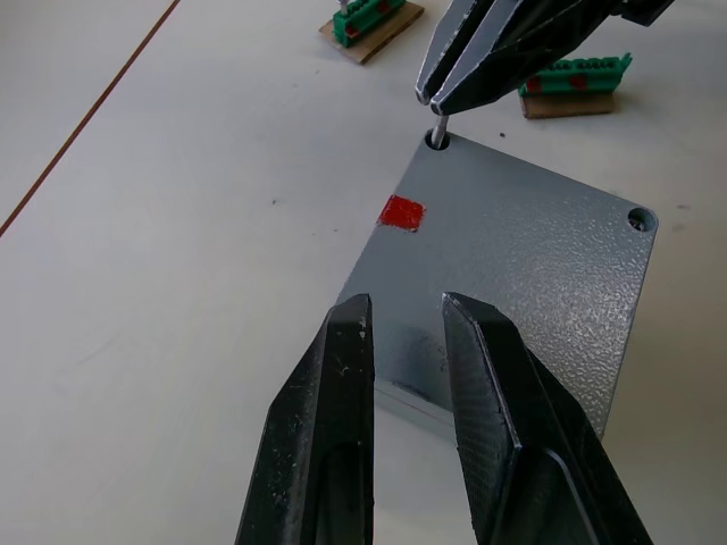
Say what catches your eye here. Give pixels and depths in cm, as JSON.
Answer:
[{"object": "small screw", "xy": [440, 122], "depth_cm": 13.0}]

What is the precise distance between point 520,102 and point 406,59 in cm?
6.1

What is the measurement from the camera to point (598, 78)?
20.4 cm

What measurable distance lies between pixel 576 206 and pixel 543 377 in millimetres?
73

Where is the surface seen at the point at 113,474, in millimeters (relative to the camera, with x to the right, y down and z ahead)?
(-84, 68, 149)

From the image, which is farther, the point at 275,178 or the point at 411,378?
the point at 275,178

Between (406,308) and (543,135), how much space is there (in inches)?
5.50

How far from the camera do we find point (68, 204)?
19.0 centimetres

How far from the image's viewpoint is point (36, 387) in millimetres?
159

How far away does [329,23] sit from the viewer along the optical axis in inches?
9.05

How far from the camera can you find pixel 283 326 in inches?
6.68

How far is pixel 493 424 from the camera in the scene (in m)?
0.065

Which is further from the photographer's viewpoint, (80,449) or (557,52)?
(80,449)

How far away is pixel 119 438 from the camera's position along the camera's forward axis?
0.153 meters

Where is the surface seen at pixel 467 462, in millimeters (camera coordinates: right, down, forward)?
(18, 34, 79)

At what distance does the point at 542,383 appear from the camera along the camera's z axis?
68 millimetres

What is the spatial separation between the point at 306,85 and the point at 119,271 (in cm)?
12.1

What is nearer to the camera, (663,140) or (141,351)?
(141,351)
